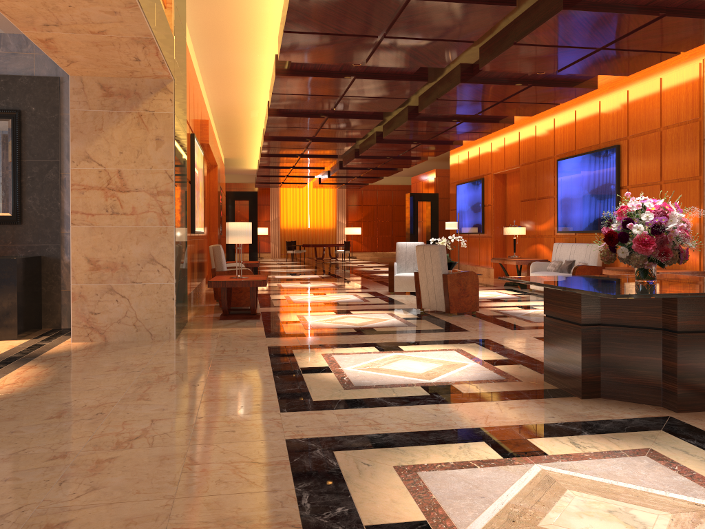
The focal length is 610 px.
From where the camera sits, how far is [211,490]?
2.60 m

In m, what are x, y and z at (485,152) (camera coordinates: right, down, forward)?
(3.45, -2.26, 15.78)

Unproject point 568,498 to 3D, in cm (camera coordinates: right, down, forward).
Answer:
(89, 106, 252)

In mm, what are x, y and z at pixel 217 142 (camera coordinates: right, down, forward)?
(-4051, -2928, 18266)

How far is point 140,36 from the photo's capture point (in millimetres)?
5020

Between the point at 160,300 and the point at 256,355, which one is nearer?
the point at 256,355

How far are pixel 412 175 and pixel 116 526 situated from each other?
2945 cm

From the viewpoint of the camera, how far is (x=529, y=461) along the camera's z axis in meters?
2.92

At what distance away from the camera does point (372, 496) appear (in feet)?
8.34

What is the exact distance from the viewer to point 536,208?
513 inches

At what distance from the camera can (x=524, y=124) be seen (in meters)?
13.6

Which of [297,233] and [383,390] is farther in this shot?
[297,233]

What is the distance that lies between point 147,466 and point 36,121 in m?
5.65

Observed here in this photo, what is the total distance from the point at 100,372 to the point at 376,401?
234 cm

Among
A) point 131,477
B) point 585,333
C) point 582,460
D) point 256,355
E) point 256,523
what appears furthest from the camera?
point 256,355

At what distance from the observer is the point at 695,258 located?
332 inches

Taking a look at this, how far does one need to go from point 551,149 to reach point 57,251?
9.34 m

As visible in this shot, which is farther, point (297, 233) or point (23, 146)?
point (297, 233)

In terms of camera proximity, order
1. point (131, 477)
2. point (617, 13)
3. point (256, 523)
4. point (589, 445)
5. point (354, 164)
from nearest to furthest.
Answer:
point (256, 523)
point (131, 477)
point (589, 445)
point (617, 13)
point (354, 164)

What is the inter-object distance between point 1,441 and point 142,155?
3710 millimetres

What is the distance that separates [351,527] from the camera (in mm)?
2267

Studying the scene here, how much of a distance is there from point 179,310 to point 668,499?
5.35 metres

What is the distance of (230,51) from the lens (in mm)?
10189
